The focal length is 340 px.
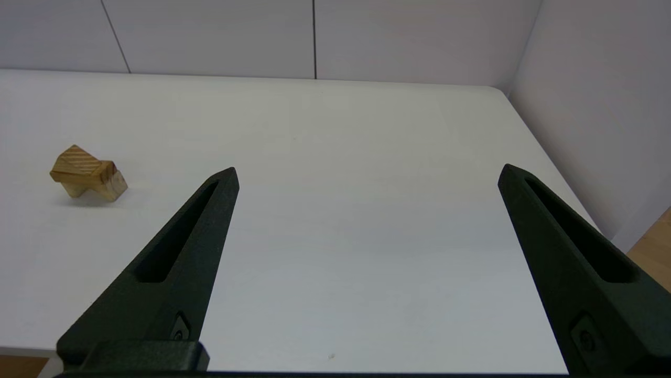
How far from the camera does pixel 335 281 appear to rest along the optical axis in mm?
329

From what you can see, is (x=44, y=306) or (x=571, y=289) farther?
(x=44, y=306)

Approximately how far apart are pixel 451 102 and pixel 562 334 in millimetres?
612

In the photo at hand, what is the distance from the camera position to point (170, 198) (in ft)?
1.36

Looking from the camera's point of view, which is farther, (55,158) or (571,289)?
(55,158)

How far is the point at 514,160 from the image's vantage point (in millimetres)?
487

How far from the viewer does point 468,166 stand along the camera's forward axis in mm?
473

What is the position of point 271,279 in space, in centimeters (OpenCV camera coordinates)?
(-3.2, 7.6, 32.9)

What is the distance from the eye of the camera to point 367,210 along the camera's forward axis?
40.4 cm

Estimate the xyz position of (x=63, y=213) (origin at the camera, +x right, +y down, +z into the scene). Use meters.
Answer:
(-0.291, 0.016, 0.391)

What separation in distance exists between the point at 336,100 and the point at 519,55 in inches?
14.00

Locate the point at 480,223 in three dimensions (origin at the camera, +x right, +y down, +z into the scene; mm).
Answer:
(206, 27, 390)

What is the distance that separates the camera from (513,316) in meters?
0.30

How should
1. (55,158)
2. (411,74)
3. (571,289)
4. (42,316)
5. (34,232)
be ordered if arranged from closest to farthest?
(571,289), (42,316), (34,232), (55,158), (411,74)

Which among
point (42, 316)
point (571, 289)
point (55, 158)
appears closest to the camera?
point (571, 289)

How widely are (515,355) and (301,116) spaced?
1.442 feet

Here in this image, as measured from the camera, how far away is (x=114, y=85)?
2.153ft

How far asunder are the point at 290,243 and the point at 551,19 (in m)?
0.56

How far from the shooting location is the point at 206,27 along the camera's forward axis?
23.92 inches

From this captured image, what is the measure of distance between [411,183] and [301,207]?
0.495 ft

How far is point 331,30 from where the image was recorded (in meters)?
0.60

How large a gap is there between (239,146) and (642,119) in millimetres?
505
